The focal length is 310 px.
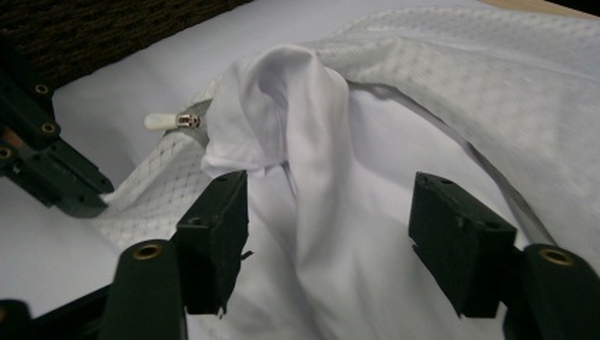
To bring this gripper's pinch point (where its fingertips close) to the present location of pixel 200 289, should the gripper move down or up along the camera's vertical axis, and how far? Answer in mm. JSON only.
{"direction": "down", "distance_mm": 21}

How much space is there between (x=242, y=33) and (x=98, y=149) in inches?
6.68

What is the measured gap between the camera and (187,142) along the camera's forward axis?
16.4cm

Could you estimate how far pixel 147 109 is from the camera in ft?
0.795

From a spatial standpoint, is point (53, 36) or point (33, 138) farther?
point (53, 36)

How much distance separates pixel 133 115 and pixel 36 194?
0.098 m

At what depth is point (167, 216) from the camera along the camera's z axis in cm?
17.3

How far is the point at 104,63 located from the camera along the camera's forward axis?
273 millimetres

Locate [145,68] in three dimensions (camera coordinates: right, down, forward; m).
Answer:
(-0.138, -0.090, 0.274)

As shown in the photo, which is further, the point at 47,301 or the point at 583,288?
the point at 47,301

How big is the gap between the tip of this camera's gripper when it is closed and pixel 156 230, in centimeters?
11.0

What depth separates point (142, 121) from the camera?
23.5cm

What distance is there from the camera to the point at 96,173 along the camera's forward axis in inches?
6.70

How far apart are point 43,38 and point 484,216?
312mm

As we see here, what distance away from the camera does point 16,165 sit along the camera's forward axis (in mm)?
152

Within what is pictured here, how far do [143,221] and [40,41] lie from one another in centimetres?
18.0

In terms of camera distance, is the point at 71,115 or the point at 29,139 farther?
the point at 71,115

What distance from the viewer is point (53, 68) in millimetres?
250

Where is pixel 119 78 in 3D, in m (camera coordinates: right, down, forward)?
(-0.158, -0.080, 0.268)

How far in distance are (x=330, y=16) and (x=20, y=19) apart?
0.253 metres

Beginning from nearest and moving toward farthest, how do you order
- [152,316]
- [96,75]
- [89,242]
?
[152,316] → [89,242] → [96,75]

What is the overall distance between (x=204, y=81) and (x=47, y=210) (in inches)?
5.68

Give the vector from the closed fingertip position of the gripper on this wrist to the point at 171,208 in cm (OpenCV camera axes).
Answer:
(-8.1, 1.5, 6.0)

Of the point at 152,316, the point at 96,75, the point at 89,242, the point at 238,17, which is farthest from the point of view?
the point at 238,17

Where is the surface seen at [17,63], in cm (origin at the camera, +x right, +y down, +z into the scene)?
(-15.1, -5.7, 16.4)

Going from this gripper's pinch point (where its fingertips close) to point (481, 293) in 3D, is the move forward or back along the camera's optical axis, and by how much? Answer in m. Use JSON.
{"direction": "back", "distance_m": 0.041}

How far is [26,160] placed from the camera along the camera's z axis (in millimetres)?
153
